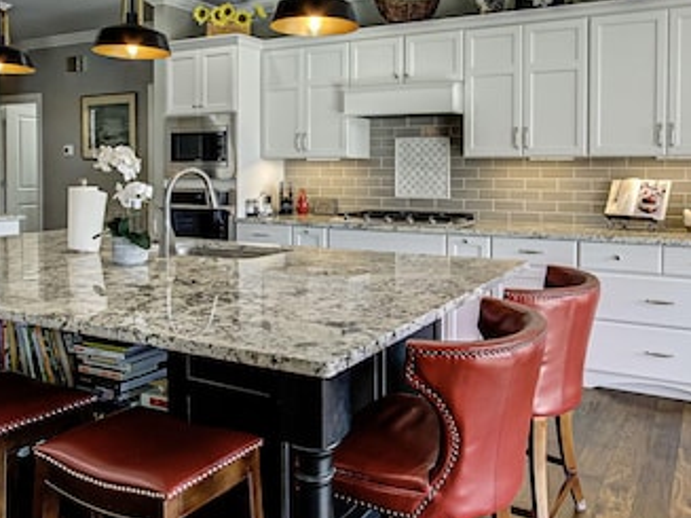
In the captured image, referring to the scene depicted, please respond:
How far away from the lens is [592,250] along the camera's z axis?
12.2 feet

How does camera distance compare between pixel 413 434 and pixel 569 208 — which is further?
pixel 569 208

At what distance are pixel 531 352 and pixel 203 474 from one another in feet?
2.48

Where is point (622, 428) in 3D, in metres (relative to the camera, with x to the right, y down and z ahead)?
(1.39, 0.83, 3.30)

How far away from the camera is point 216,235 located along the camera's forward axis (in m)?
5.17

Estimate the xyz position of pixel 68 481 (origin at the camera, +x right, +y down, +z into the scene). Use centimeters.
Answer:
(-60, 48, 153)

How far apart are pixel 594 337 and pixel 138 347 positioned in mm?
2661

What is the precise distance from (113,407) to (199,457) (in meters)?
0.83

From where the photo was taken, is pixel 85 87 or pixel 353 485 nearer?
pixel 353 485

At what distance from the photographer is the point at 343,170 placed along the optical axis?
5.21m

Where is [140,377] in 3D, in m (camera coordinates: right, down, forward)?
(-0.66, 0.37, 2.20)

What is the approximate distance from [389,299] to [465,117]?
9.14 ft

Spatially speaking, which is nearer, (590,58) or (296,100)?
(590,58)

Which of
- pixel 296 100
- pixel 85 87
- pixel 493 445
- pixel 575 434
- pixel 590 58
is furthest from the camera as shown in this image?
pixel 85 87

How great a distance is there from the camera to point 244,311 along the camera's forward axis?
5.73 feet

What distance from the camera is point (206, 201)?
17.3 feet

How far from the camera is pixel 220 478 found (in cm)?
153

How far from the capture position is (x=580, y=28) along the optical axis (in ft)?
12.8

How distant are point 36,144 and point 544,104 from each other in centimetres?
512

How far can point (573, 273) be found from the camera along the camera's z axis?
7.34 feet

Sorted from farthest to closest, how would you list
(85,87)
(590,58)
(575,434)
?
1. (85,87)
2. (590,58)
3. (575,434)

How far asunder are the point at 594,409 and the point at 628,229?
118cm

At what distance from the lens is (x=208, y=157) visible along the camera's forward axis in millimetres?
5094
